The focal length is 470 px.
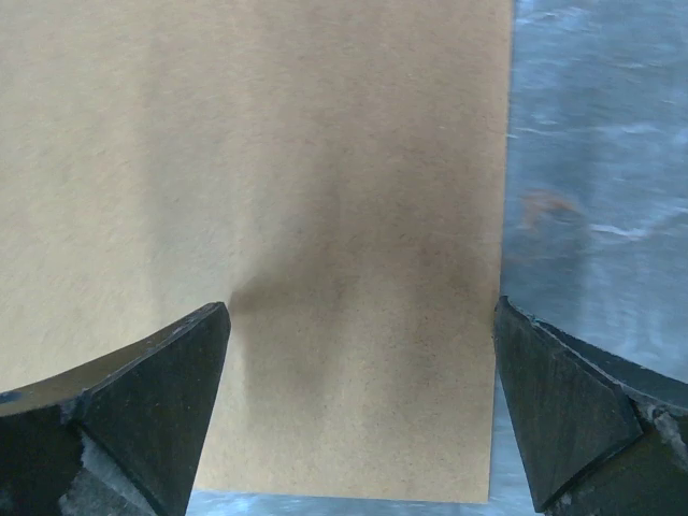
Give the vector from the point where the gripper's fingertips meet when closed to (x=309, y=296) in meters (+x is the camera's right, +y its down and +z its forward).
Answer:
(-0.016, -0.005, 0.007)

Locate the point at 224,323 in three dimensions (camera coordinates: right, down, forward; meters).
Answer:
(-0.037, 0.020, 0.146)

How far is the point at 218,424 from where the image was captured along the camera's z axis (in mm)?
168

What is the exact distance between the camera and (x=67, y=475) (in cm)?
7.0

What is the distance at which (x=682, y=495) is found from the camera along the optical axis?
0.06m

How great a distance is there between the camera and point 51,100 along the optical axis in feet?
0.51

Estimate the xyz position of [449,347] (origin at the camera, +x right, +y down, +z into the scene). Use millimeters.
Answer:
(36, 30, 154)

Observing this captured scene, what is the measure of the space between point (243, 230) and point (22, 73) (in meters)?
0.09

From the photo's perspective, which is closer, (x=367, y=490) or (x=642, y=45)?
(x=642, y=45)

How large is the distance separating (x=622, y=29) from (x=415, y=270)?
0.10 metres

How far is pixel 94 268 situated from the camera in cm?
16.3

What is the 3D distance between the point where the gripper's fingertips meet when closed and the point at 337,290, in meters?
0.01

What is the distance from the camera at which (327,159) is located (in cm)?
14.9

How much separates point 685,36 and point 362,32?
0.313ft

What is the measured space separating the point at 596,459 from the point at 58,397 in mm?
91

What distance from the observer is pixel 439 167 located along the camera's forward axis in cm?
14.6

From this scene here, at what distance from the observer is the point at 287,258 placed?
0.15m

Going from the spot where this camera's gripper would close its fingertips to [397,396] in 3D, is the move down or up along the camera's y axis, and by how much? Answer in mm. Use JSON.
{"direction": "down", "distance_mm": 30}

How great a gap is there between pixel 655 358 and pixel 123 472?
155mm

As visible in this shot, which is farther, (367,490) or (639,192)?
(367,490)

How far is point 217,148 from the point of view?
0.15 metres

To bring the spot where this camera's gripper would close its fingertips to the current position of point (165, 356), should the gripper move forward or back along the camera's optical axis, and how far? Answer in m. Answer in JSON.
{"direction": "back", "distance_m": 0.046}

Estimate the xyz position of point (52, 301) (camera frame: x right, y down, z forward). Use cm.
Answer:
(-10.2, 1.5, 16.7)

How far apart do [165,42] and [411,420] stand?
14.8 centimetres
